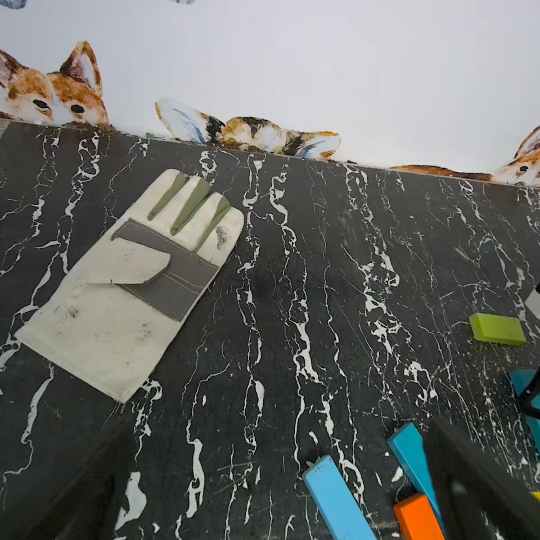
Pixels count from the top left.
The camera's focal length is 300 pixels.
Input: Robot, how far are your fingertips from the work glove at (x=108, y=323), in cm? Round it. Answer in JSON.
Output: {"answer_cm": 27}
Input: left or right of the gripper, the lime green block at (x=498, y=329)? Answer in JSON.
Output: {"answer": "right"}
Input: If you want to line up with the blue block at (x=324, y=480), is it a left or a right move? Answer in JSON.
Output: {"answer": "right"}
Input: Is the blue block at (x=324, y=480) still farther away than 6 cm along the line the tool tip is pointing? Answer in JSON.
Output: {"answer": true}
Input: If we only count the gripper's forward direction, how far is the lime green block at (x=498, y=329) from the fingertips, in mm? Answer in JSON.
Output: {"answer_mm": 238}
